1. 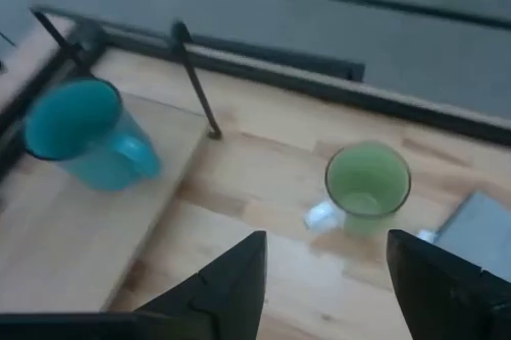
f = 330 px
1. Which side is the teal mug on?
Left.
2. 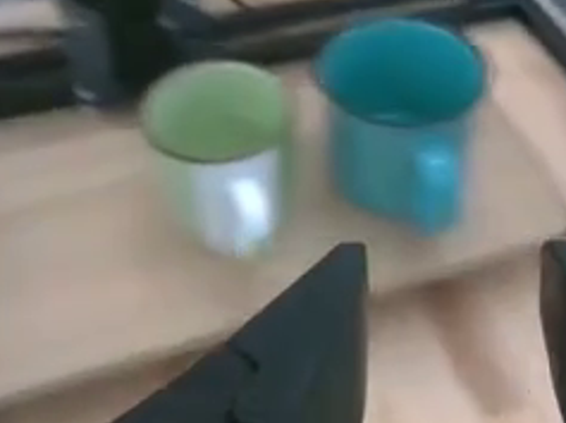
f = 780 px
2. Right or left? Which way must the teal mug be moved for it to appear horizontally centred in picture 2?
Left.
